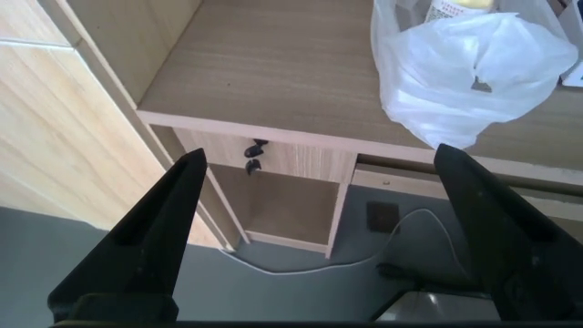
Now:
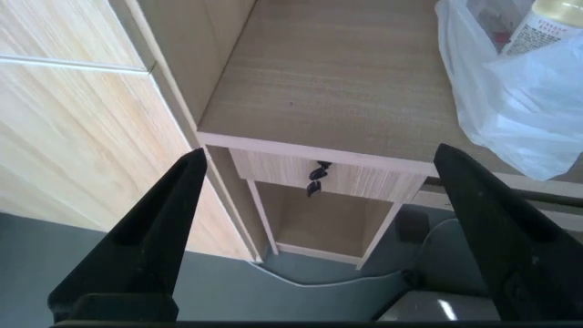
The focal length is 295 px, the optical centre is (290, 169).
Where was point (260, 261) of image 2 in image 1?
[232, 249]
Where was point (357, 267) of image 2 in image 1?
[326, 255]
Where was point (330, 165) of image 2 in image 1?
[266, 143]
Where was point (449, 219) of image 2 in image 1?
[420, 209]
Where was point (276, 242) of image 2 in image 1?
[245, 230]
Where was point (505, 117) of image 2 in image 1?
[404, 92]
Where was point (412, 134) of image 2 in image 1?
[337, 112]
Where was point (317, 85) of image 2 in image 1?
[255, 68]
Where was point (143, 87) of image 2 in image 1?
[73, 64]
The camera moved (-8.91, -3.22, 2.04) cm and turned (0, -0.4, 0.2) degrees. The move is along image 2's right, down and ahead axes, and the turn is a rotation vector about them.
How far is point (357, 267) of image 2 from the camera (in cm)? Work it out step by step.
Match in image 1: (326, 255)
Lens distortion: small
With the camera's turn undone = (326, 255) rotated by (0, 0.4, -0.2) degrees = (328, 255)
Parallax in x = 328 - 357 = -29 px
Pixels from centre = 328 - 290 = 38 px
Depth = (focal length * move right - pixels from centre * move ahead) / parallax = (295 * (-8.91) - 38 * 2.04) / (-29) = (-2628.45 - 77.52) / (-29) = -2705.97 / (-29) = 93.3 cm
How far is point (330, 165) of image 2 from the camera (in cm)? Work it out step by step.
Match in image 1: (266, 143)
Lens distortion: small
With the camera's turn undone = (266, 143) rotated by (0, 0.4, -0.2) degrees = (268, 143)
Parallax in x = 268 - 330 = -62 px
Pixels from centre = 268 - 290 = -22 px
Depth = (focal length * move right - pixels from centre * move ahead) / parallax = (295 * (-8.91) - (-22) * 2.04) / (-62) = (-2628.45 - (-44.88)) / (-62) = -2583.57 / (-62) = 41.7 cm
